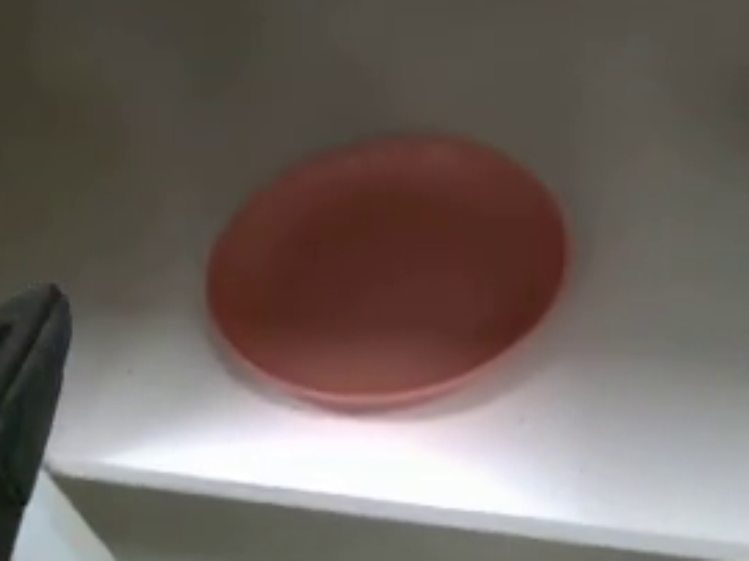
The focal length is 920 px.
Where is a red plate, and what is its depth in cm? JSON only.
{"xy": [389, 268], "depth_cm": 40.0}
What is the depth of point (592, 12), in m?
0.488
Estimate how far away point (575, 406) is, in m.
0.355
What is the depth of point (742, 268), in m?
0.377
